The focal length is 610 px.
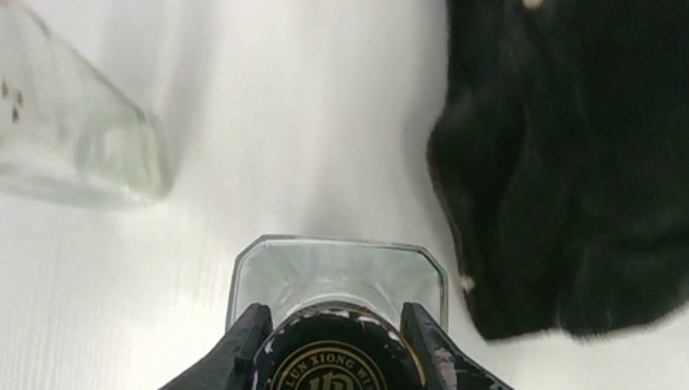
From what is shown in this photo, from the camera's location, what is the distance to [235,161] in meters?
0.39

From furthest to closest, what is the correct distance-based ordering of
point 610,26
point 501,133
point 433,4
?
1. point 433,4
2. point 501,133
3. point 610,26

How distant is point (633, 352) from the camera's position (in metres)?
0.38

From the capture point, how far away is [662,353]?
382 millimetres

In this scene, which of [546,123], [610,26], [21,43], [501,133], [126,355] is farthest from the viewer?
[126,355]

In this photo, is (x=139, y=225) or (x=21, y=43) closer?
(x=21, y=43)

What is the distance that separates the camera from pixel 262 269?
0.18 meters

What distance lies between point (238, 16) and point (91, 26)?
9.3 centimetres

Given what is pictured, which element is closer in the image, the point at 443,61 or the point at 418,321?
the point at 418,321

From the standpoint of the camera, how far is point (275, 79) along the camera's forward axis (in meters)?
0.39

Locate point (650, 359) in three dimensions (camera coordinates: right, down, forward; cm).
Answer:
(19.5, 10.5, 38.1)

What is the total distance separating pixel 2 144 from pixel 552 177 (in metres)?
0.22

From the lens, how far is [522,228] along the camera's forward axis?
1.022ft

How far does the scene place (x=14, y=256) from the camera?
37.4 centimetres

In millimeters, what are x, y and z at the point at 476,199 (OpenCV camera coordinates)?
(74, 3, 345)

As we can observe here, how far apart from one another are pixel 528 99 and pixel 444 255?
0.12 m

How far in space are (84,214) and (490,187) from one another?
0.806ft

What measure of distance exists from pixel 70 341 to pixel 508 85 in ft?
0.97

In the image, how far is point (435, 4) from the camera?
40.2 cm

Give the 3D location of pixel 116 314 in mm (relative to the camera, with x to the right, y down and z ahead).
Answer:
(-140, 74, 373)

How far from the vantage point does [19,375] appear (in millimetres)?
366

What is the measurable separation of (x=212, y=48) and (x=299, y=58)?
5.5 cm

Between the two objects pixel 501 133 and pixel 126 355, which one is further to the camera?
pixel 126 355
